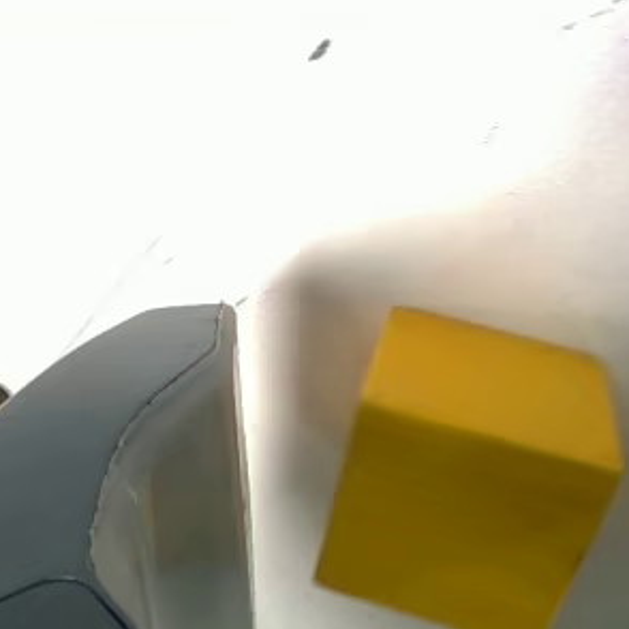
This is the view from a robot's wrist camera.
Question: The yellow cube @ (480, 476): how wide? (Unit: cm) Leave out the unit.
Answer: 3.9

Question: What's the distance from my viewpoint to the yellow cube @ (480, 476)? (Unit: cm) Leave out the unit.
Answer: 12.8

